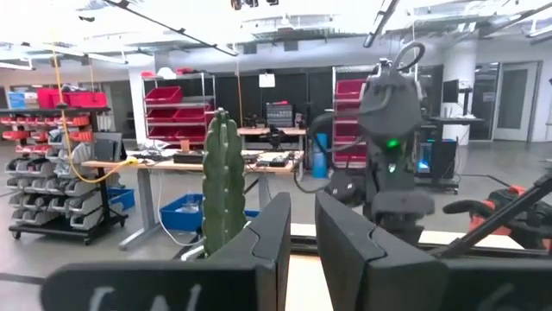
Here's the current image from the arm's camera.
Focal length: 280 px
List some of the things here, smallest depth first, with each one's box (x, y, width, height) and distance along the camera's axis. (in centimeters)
green cactus: [202, 108, 45, 148], 38.8 cm
red storage bin: [37, 88, 32, 21], 241.5 cm
red storage bin: [67, 92, 40, 16], 249.8 cm
metal shelving rack: [0, 108, 128, 137], 262.7 cm
red storage bin: [3, 130, 26, 10], 264.6 cm
wooden workbench: [82, 150, 222, 101], 274.1 cm
blue plastic bin: [160, 194, 99, 38], 276.7 cm
blue plastic bin: [108, 188, 27, 23], 325.1 cm
black computer monitor: [442, 79, 18, 24], 361.7 cm
wooden workbench: [238, 128, 68, 8], 459.1 cm
red storage bin: [175, 127, 30, 17], 484.5 cm
red storage bin: [173, 108, 32, 15], 485.9 cm
metal shelving rack: [142, 72, 74, 74], 490.6 cm
red storage bin: [145, 86, 38, 19], 493.8 cm
red storage bin: [148, 127, 32, 14], 496.2 cm
red storage bin: [147, 109, 30, 14], 497.5 cm

